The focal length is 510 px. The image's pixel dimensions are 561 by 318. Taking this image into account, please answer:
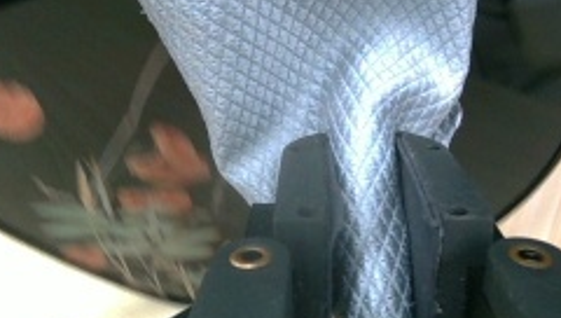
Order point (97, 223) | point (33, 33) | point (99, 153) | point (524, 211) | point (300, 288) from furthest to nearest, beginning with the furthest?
point (524, 211) > point (97, 223) > point (99, 153) > point (33, 33) > point (300, 288)

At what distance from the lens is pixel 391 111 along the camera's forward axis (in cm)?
9.3

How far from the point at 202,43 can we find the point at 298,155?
26 millimetres

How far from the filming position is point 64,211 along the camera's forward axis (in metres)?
0.160

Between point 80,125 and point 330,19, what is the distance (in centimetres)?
7.9

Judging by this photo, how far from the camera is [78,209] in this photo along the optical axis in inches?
6.30

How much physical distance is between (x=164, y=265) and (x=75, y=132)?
0.069m

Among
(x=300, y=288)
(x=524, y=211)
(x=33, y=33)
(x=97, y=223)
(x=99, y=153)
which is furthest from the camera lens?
(x=524, y=211)

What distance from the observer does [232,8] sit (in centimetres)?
8.4

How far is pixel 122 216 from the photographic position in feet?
0.540

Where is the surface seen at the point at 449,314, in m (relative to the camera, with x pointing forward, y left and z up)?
(0.072, -0.025, -0.022)

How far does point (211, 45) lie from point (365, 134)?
0.031 metres

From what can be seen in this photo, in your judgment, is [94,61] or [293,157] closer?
[293,157]

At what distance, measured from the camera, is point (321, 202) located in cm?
7.6

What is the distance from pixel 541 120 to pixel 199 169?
4.08 inches

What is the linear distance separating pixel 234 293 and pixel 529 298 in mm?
35

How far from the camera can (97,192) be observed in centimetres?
15.6

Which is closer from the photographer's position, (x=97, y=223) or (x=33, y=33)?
(x=33, y=33)

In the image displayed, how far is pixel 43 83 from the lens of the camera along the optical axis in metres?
0.125

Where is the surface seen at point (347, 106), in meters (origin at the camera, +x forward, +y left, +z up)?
(0.091, -0.012, 0.010)

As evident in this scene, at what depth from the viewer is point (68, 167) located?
146 mm

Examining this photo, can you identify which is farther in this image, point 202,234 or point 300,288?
point 202,234

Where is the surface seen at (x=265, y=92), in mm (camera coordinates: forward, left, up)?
(94, 3, 12)
